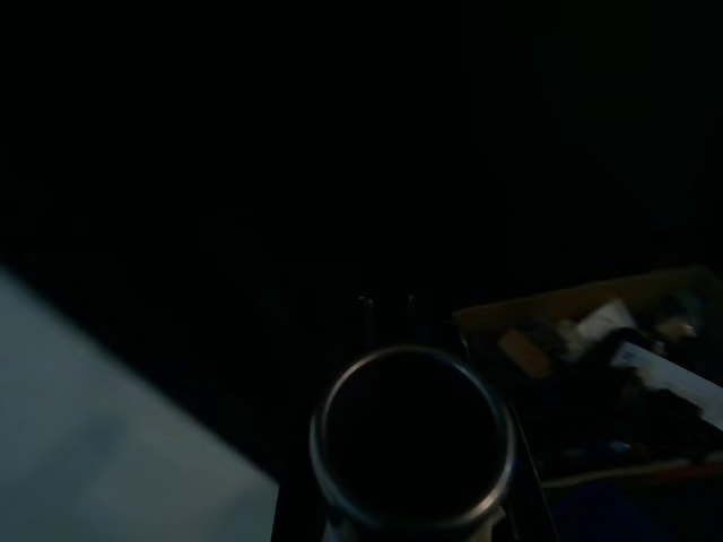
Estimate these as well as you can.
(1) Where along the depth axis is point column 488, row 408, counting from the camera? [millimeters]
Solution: I'd say 63 mm.
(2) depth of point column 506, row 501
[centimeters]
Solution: The depth is 6.9 cm.
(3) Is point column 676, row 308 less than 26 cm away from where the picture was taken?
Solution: no
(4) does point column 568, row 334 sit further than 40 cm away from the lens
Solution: yes
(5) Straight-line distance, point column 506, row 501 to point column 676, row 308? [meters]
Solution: ~0.704 m
